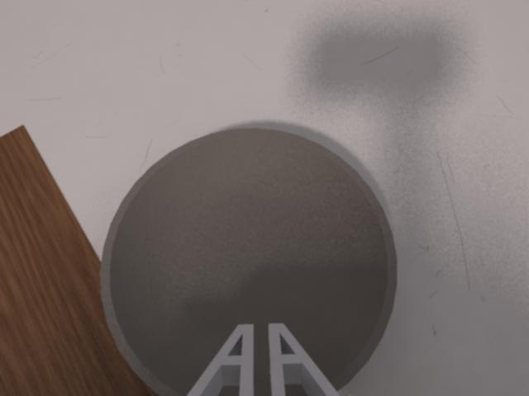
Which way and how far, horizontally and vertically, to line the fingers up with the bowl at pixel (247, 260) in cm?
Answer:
Left by 0.5cm, up by 0.3cm
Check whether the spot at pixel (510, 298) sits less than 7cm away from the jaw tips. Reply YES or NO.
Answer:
NO
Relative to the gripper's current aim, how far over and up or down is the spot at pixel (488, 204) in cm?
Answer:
Right by 9.0cm, up by 1.8cm
